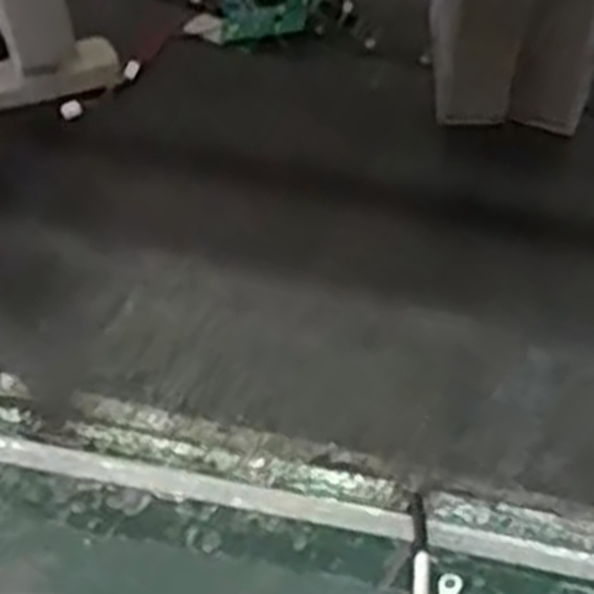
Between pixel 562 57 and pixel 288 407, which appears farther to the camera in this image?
pixel 562 57

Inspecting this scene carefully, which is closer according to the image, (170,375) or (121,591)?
(121,591)

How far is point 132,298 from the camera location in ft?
2.597

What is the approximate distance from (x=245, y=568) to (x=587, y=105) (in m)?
0.560

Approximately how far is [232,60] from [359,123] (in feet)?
0.463

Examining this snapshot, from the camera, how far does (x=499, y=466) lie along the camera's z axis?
2.313ft

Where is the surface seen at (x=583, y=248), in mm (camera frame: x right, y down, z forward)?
(229, -39, 897)

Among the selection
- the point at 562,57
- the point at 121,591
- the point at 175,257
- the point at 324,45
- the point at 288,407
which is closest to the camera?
the point at 121,591

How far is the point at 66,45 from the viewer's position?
96.3cm

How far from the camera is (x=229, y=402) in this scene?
74.0 cm

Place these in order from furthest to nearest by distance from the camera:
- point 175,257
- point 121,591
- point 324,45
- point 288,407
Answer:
point 324,45
point 175,257
point 288,407
point 121,591

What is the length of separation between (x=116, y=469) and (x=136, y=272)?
0.555 ft

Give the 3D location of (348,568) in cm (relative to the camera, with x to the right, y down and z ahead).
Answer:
(2.9, 15.8, 64.5)

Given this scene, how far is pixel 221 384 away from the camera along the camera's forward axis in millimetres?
748

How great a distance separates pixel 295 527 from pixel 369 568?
5.3 cm

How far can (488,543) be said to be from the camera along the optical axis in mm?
649

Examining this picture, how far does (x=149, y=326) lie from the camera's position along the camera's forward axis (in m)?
0.776

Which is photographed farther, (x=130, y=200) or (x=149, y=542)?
(x=130, y=200)

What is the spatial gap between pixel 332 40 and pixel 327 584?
59.3 centimetres

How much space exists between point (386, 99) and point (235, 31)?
0.531ft

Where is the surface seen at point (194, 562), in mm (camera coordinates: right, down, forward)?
(-60, 154, 646)

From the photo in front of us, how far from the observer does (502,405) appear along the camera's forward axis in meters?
0.742

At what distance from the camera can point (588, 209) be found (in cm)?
93.5
